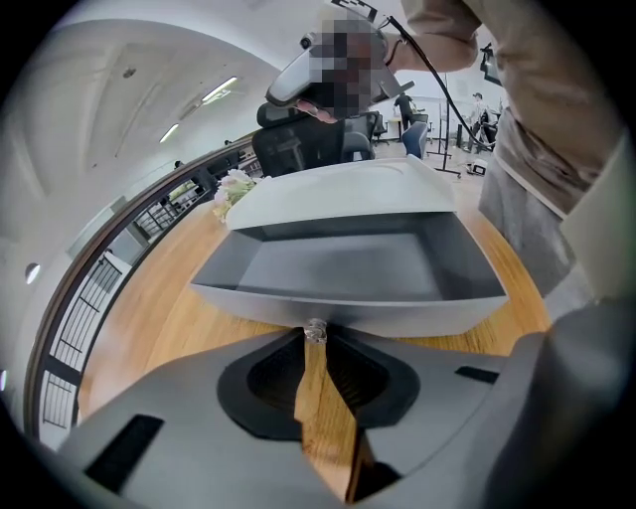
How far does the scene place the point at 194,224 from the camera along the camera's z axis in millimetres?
453

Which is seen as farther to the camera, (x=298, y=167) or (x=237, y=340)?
(x=298, y=167)

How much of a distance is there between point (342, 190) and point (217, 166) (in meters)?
3.314

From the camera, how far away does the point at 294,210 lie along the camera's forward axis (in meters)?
0.148

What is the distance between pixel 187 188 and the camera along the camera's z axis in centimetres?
285.4

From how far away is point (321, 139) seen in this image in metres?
0.629

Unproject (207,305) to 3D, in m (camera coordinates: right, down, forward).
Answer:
(-0.154, 0.073, 0.179)

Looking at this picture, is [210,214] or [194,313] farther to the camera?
[210,214]

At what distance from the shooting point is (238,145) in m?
1.054

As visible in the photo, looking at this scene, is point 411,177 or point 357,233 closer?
point 411,177

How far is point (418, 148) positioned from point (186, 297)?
6.058 feet

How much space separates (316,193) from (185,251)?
38.3 centimetres

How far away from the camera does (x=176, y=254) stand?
32.7 centimetres

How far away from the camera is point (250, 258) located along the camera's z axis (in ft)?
0.681

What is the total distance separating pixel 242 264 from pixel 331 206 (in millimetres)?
143

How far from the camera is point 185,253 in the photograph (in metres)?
0.312

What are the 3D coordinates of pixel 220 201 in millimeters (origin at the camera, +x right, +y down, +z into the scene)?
(-240, -133, 327)

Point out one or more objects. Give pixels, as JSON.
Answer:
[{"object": "small clear knob", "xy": [316, 332]}, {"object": "drawer", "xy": [339, 263]}]
